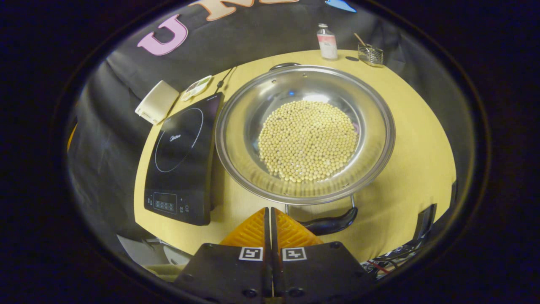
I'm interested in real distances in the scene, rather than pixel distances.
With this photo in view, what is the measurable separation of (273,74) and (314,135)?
0.533 ft

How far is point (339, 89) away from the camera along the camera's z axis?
212mm

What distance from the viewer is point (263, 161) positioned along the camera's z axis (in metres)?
0.238

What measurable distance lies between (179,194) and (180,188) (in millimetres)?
13

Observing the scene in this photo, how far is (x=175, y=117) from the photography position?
33.2cm

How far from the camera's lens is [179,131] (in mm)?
285

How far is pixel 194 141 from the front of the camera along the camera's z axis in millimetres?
250

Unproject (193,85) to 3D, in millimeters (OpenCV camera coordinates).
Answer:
(-379, -391, 509)

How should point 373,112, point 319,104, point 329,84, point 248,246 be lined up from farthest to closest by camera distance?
point 319,104
point 329,84
point 373,112
point 248,246

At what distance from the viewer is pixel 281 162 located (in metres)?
0.228

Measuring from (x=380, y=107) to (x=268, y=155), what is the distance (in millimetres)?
217

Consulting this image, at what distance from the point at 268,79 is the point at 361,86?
18.3 centimetres

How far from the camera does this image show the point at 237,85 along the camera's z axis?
1.318 feet

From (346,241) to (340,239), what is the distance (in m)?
0.013

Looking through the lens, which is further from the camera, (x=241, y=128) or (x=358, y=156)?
(x=241, y=128)

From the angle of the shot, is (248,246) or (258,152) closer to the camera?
(248,246)

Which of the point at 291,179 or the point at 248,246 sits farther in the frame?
the point at 291,179

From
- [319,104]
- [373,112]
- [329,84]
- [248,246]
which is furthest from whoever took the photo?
[319,104]

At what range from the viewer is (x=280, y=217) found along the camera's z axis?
0.393 feet

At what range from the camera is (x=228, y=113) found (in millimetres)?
228

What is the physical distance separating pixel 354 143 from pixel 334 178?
79 mm

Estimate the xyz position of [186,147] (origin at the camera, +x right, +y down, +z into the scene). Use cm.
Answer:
(-17.7, -1.8, 24.8)

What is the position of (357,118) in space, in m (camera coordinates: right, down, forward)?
(0.160, -0.078, 0.202)
